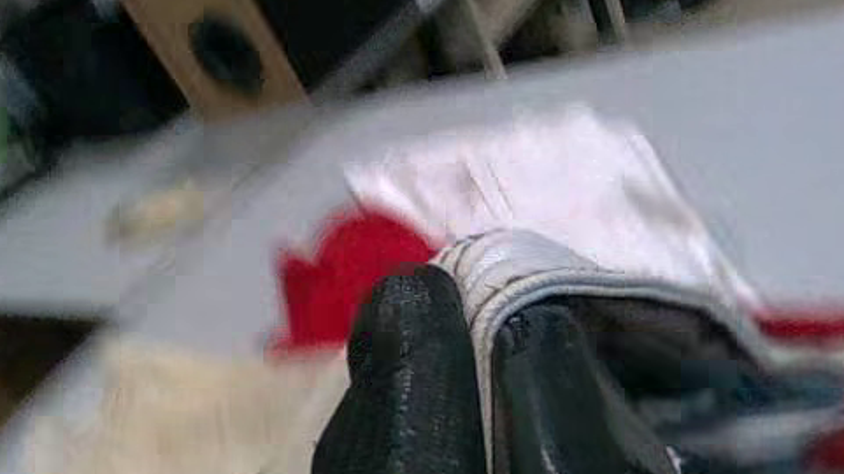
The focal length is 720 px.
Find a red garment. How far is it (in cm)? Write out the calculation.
Position in the image: (362, 246)
Edges: (286, 323), (393, 220)
Span in the image = √((393 - 286)² + (323 - 220)²) = 149 px
Physical span ≈ 9.5 cm
Depth = focal length · physical span / span in the image = 720 · 9.5 / 149 = 45.9 cm
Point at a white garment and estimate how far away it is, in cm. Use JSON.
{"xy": [578, 178], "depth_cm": 41.1}
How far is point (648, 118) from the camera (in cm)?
46.5
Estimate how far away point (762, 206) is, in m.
0.356
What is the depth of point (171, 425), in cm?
39.3
